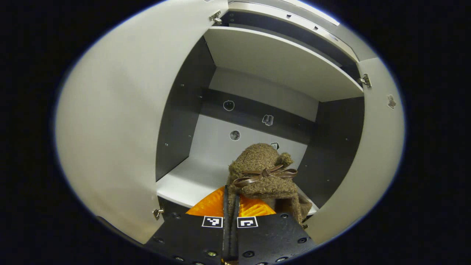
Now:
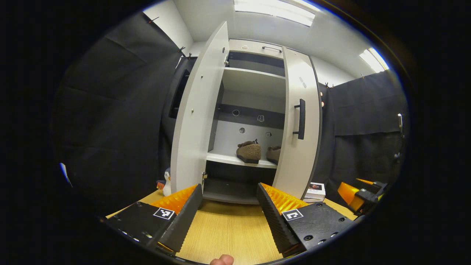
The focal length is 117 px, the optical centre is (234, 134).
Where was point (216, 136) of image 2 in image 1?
[194, 139]
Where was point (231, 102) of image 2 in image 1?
[224, 87]
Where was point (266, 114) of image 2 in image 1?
[277, 114]
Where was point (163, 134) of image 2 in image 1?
hidden
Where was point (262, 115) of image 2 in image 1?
[270, 115]
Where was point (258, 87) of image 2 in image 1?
[273, 68]
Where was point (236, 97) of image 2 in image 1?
[234, 81]
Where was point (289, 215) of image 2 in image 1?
on the gripper
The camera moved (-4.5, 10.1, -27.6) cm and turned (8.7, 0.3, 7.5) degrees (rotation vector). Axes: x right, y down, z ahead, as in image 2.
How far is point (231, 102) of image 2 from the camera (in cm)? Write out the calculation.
Same point in image 1: (224, 87)
Lens distortion: too large to triangulate
Depth by eye ≈ 71.7 cm
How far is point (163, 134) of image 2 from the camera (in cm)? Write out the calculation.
Same point in image 1: hidden, so can't triangulate
Depth by eye ≈ 86.0 cm
